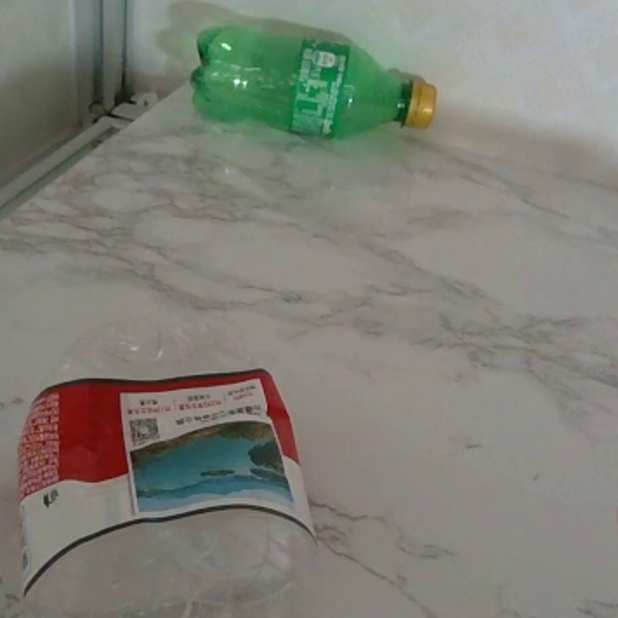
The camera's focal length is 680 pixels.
Question: Checking: how far is the orange cap located at (x=420, y=105) from my camera right now?
1: 64 cm
2: 45 cm
Answer: 2: 45 cm

Question: Left or right: where is the orange cap located at (x=420, y=105) relative to the jaws?
1: left
2: right
Answer: 2: right

Question: How far back from the lens is the red label located at (x=162, y=469)?
1: 9 cm
2: 86 cm
3: 41 cm
4: 20 cm
Answer: 4: 20 cm

Question: Would you say the red label located at (x=162, y=469) is left or right of the gripper?
1: left
2: right
Answer: 1: left

